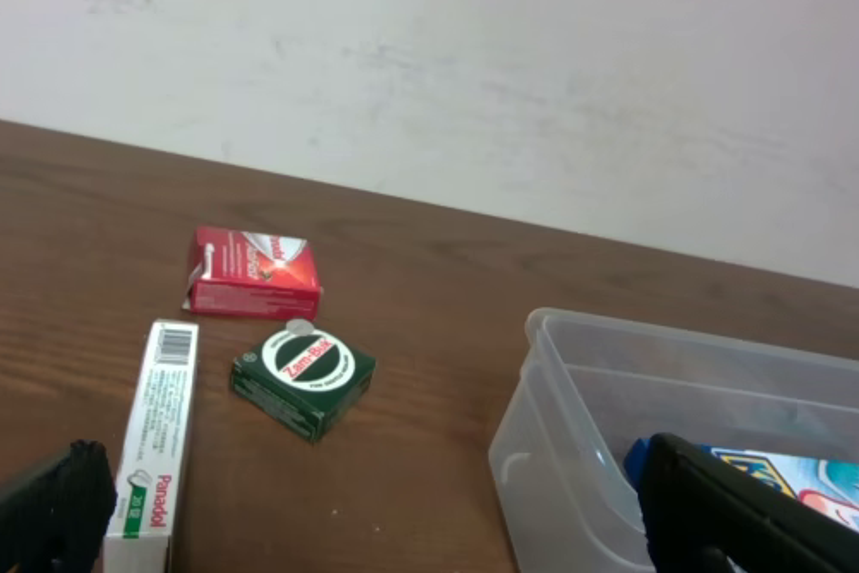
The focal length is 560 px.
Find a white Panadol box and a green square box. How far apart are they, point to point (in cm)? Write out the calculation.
White Panadol box: at (155, 448), depth ≈ 22.6 cm
Green square box: at (302, 376), depth ≈ 31.9 cm
Difference across the image ≈ 5.1 cm
Depth difference = 31.9 − 22.6 = 9.3 cm
Total distance = √(difference across the image² + depth difference²) = √(5.1² + 9.3²) = 10.6 cm
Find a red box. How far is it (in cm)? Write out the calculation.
Pixel: (252, 278)
Edge pixels: (190, 268), (317, 282)
Size in pixels = √((317 − 190)² + (282 − 268)²) = 128 px
Actual size ≈ 8.8 cm
Depth = focal length × actual size / size in pixels = 560 × 8.8 / 128 = 38.5 cm
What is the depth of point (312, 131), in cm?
58.3
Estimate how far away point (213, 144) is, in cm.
58.5
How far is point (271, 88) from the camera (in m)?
0.558
